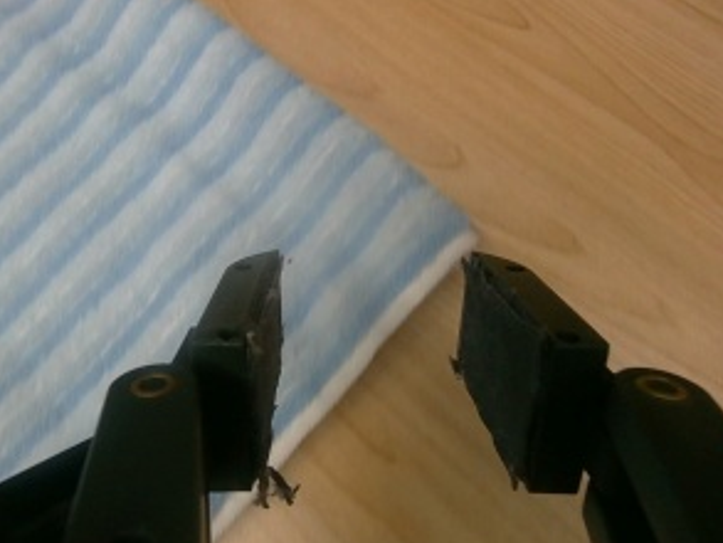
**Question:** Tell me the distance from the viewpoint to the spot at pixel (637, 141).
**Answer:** About 20.2 cm.

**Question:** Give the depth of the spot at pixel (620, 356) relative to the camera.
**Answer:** About 18.0 cm.

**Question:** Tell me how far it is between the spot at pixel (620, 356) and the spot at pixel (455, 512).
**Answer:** About 7.3 cm.

